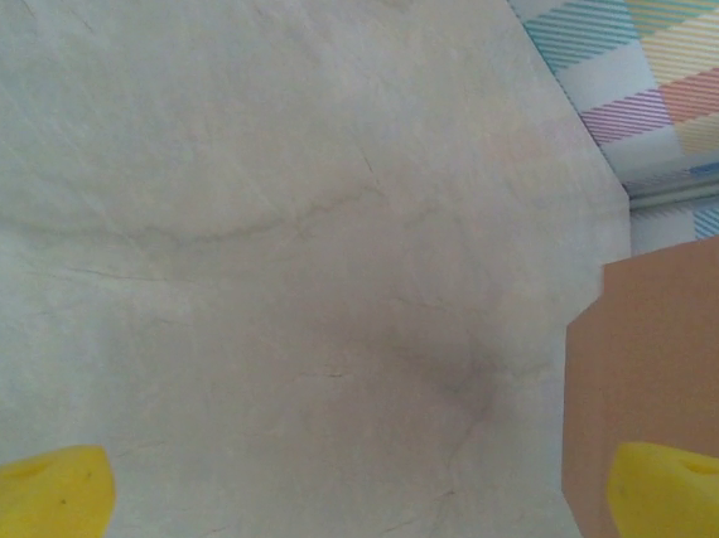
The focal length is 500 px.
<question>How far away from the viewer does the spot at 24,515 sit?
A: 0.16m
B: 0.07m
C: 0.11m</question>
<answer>B: 0.07m</answer>
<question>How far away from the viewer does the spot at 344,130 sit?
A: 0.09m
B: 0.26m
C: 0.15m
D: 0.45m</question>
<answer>B: 0.26m</answer>
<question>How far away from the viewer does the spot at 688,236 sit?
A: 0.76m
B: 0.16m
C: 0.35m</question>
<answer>A: 0.76m</answer>
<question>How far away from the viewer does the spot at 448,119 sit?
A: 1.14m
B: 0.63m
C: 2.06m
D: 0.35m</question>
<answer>D: 0.35m</answer>
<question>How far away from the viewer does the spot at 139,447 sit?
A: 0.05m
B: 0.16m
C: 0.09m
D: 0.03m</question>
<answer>B: 0.16m</answer>
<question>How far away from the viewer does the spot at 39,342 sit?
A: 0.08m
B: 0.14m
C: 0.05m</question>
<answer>B: 0.14m</answer>
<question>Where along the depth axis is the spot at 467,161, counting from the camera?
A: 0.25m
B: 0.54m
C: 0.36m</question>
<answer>C: 0.36m</answer>
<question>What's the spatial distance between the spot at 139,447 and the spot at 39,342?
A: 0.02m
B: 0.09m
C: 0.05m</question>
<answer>C: 0.05m</answer>
